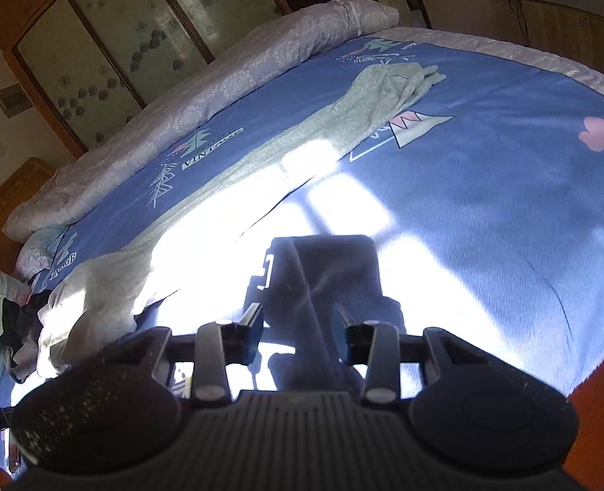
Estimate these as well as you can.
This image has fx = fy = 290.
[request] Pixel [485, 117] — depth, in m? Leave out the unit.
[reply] 0.303
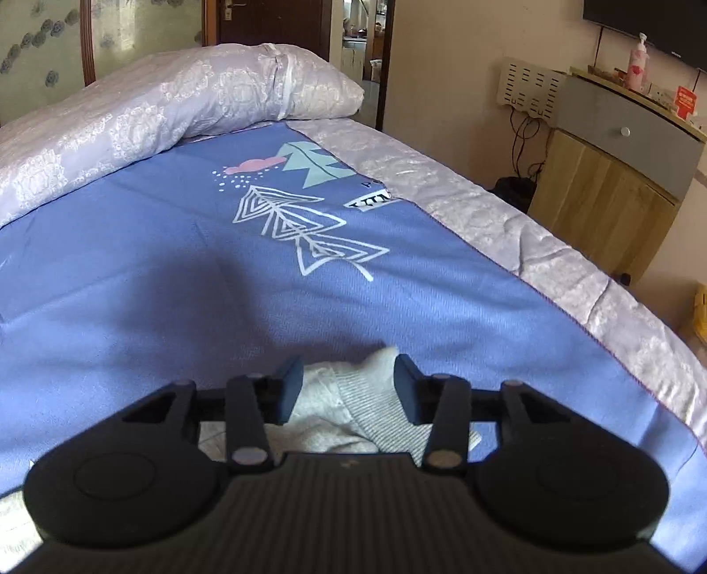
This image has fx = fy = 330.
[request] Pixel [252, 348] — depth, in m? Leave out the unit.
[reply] 0.214
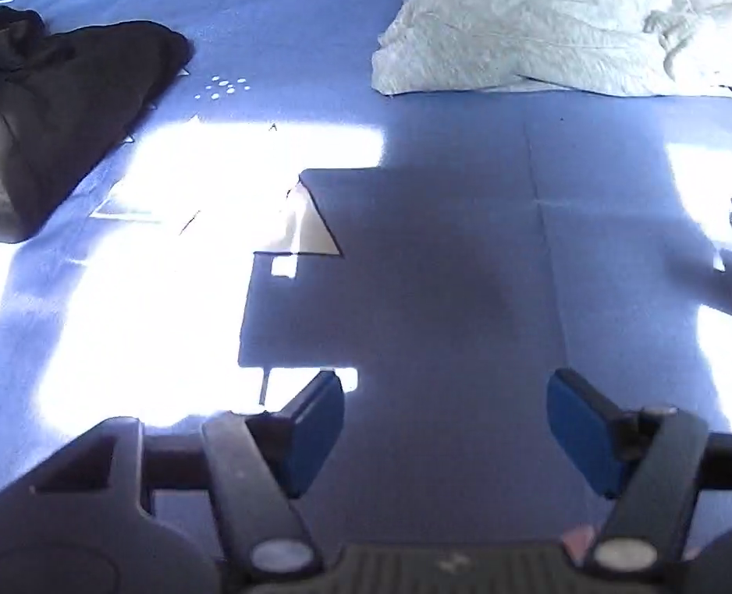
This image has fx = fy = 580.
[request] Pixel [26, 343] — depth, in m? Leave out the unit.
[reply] 0.249
